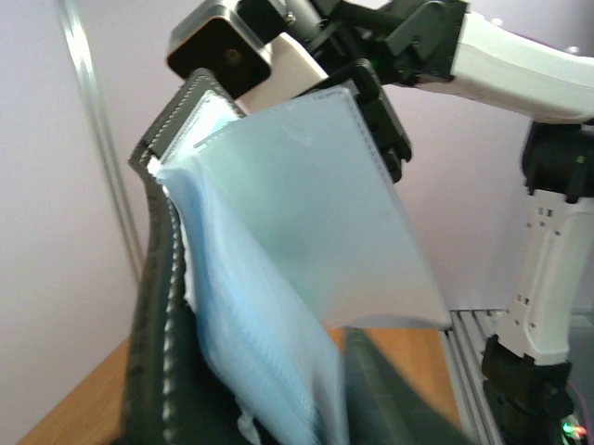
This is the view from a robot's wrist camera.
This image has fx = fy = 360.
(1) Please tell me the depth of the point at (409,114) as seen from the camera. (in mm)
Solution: approx. 666 mm
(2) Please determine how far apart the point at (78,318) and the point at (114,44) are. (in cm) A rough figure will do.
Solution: approx. 56 cm
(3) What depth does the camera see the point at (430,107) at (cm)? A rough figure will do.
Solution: approx. 65 cm
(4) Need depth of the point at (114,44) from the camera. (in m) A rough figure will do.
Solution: approx. 0.74 m
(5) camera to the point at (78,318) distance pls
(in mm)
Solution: approx. 727 mm
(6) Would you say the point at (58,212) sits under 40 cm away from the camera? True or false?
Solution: false
